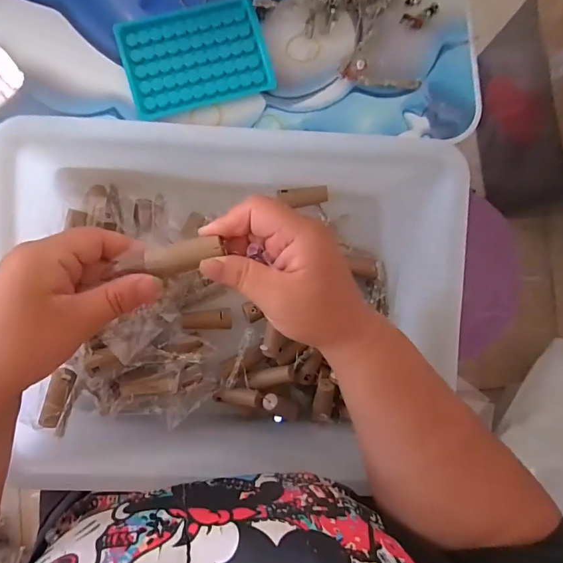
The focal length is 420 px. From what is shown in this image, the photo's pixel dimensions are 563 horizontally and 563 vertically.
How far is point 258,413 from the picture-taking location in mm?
434

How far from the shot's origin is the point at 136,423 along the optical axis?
396 millimetres

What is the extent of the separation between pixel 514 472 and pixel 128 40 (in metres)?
0.47

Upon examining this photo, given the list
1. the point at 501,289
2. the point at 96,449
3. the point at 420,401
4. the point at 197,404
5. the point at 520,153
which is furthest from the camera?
the point at 520,153

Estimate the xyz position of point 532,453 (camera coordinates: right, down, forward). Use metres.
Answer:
(0.490, 0.343, 0.881)

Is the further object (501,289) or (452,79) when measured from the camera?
(501,289)

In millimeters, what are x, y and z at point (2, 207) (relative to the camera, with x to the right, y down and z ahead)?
(-218, -58, 304)

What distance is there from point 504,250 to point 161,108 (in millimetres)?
565

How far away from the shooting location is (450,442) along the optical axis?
0.908 ft

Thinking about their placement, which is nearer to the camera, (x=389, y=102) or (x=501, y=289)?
(x=389, y=102)

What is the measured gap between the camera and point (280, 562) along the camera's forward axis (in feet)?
0.75

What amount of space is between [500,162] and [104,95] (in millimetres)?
880

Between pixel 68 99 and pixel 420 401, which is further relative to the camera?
pixel 68 99

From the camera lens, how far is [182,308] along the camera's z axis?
41.0cm

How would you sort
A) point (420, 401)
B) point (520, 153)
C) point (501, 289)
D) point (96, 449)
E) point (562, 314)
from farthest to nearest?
point (562, 314) > point (520, 153) > point (501, 289) > point (96, 449) > point (420, 401)

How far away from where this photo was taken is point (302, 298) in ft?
0.83

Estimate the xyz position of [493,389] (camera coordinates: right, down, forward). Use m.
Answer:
(0.468, 0.246, 0.994)

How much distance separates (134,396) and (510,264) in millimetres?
602

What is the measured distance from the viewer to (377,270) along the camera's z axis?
416mm

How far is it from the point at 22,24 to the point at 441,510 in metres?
0.52

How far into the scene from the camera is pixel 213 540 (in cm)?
23.8

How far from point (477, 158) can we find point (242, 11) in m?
0.78

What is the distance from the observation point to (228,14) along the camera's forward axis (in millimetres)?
398
